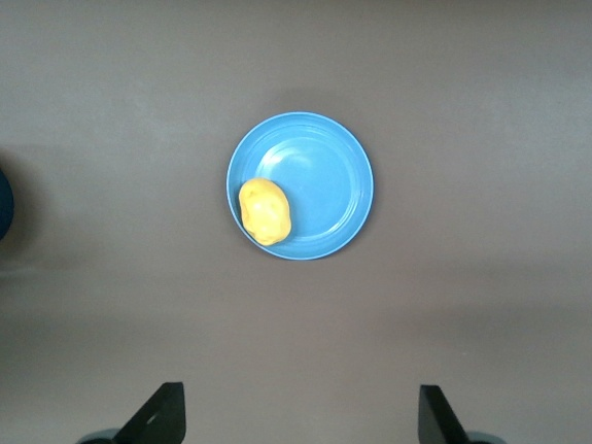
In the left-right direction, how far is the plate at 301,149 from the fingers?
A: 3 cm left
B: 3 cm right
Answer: A
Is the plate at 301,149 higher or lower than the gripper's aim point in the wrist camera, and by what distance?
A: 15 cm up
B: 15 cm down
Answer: A
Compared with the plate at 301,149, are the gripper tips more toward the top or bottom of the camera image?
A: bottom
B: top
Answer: A
